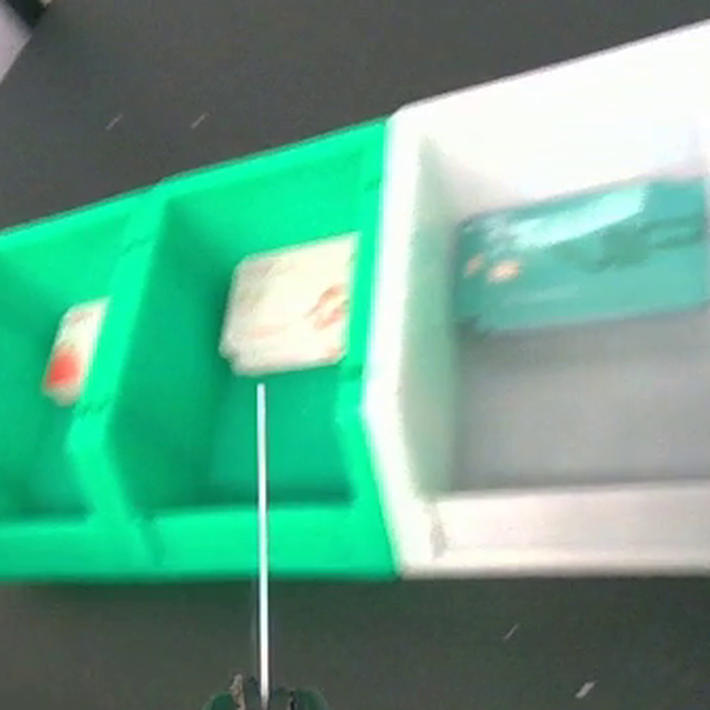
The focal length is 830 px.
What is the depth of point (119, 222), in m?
0.41
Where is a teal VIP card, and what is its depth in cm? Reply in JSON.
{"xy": [624, 251], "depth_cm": 32.0}
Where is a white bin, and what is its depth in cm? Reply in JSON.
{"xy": [593, 447], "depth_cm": 31.5}
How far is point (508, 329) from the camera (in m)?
0.35
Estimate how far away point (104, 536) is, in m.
0.36
